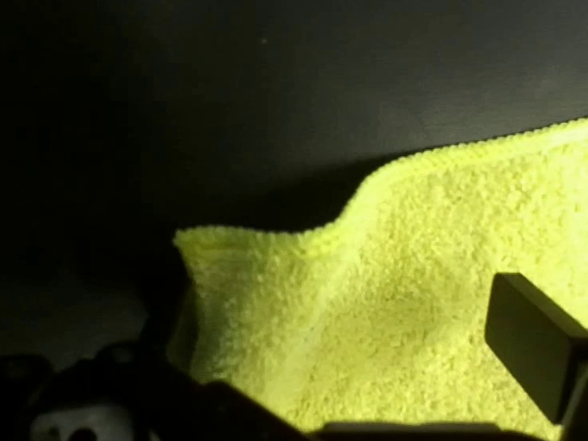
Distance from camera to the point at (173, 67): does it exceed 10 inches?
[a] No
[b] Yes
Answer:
[a]
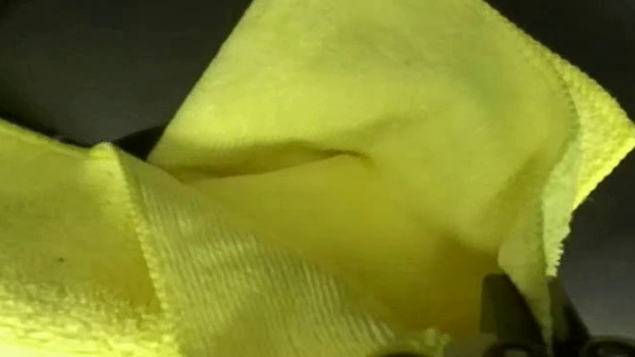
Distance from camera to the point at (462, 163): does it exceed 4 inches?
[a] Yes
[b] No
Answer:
[a]
